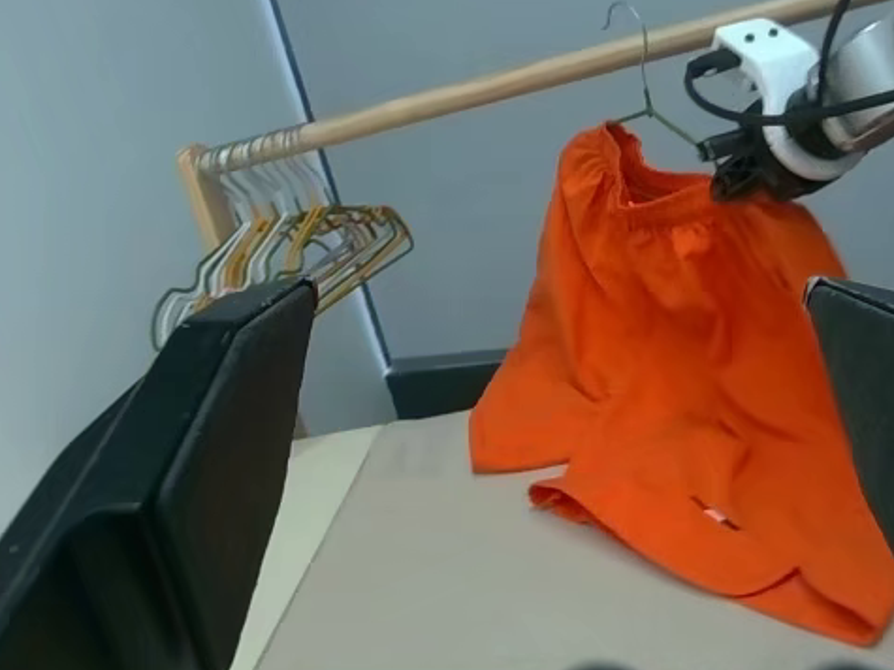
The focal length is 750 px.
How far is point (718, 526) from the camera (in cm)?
46.6
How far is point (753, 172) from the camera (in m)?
0.47
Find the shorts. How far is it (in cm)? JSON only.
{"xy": [680, 320], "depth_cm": 59.2}
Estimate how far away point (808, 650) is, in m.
0.36
